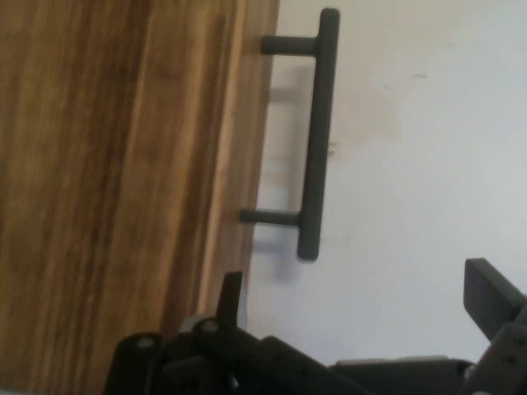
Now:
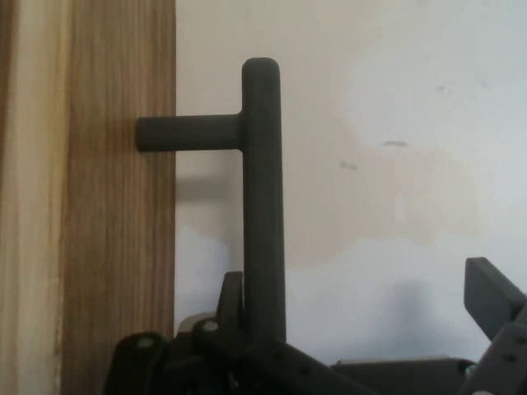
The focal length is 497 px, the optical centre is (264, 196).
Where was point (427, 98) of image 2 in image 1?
[440, 48]
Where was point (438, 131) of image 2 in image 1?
[445, 68]
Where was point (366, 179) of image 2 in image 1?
[397, 94]
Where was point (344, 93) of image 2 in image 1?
[389, 41]
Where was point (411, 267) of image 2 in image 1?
[418, 147]
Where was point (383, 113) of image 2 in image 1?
[412, 55]
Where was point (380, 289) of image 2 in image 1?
[397, 158]
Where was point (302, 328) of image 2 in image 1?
[347, 178]
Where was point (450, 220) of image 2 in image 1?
[446, 121]
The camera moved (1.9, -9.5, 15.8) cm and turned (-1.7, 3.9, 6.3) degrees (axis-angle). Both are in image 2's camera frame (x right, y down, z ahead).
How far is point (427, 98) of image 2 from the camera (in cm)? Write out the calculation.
Match in image 1: (440, 48)
Lens distortion: small
With the camera's turn undone = (440, 48) rotated by (1.7, -3.9, -6.3) degrees = (387, 19)
Parallax in y = 19 - 98 = -79 px
Pixels from centre = 19 - 196 = -177 px
Depth = (focal length · move down - pixels from centre · move ahead) / parallax = (497 · (-9.5) - (-177) · 15.8) / (-79) = (-4721.5 - (-2796.6)) / (-79) = -1924.9 / (-79) = 24.4 cm
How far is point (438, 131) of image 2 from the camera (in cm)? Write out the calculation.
Match in image 1: (445, 68)
Lens distortion: small
With the camera's turn undone = (445, 68) rotated by (1.7, -3.9, -6.3) degrees = (393, 38)
Parallax in y = 38 - 131 = -93 px
Pixels from centre = 38 - 196 = -158 px
Depth = (focal length · move down - pixels from centre · move ahead) / parallax = (497 · (-9.5) - (-158) · 15.8) / (-93) = (-4721.5 - (-2496.4)) / (-93) = -2225.1 / (-93) = 23.9 cm
